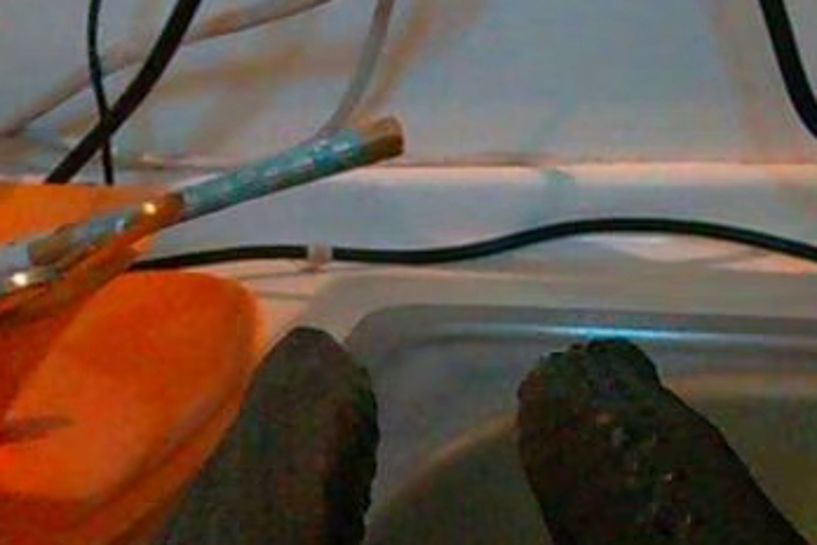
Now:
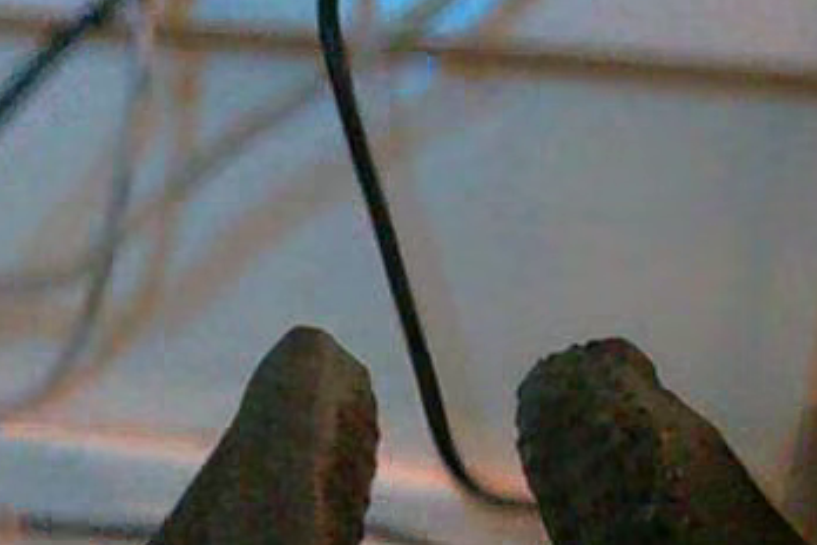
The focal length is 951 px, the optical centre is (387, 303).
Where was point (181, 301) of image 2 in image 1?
[462, 9]
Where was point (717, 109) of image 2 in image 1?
out of view
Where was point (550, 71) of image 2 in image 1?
out of view
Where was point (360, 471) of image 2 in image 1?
on the gripper
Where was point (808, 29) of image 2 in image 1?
out of view
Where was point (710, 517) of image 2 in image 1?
on the gripper
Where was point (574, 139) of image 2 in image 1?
out of view
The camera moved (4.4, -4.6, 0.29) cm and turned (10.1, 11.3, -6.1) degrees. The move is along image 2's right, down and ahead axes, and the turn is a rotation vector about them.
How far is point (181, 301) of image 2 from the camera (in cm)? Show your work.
Match in image 1: (462, 9)
Lens distortion: small
With the camera's turn undone = (462, 9) rotated by (-10.1, -11.3, 6.1) degrees = (295, 184)
Disparity in y = 184 − 301 = -117 px
Pixels from centre = 184 − 303 = -119 px
Depth = (focal length × move down − pixels from centre × move ahead) / disparity = (951 × (-4.6) − (-119) × 0.29) / (-117) = (-4374.6 − (-34.51)) / (-117) = -4340.09 / (-117) = 37.1 cm
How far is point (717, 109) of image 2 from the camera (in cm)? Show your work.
Match in image 1: out of view, so can't triangulate
Depth ≈ 33.4 cm
